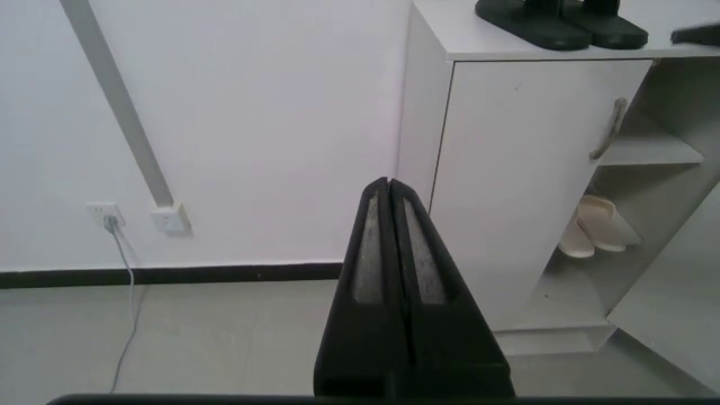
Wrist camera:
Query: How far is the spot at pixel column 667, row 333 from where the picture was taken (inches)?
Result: 32.9 in
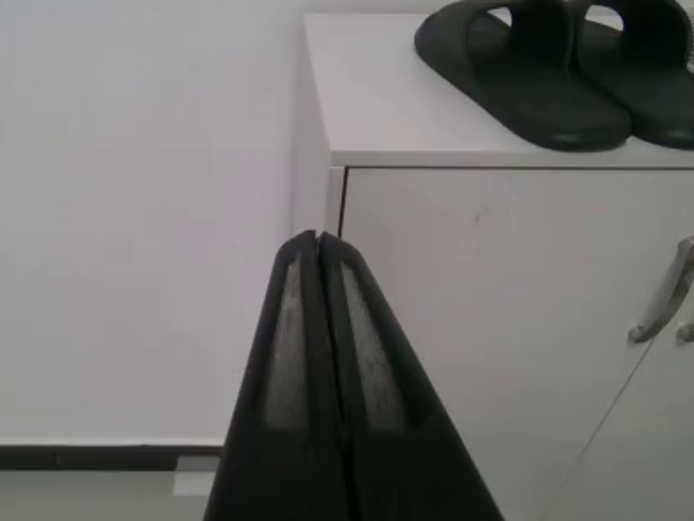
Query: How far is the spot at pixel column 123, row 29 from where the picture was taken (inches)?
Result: 23.1 in
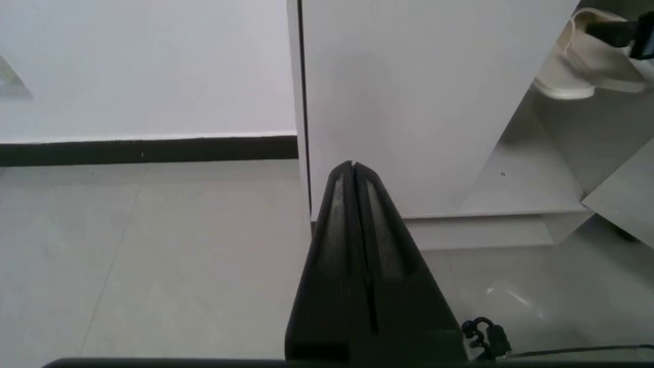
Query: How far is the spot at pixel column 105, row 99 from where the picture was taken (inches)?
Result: 27.9 in
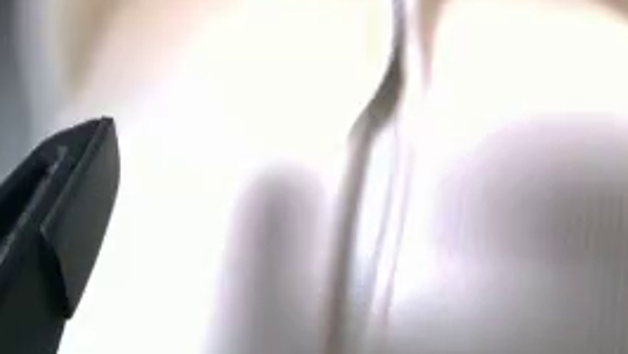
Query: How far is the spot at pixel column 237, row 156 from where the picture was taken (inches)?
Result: 7.3 in
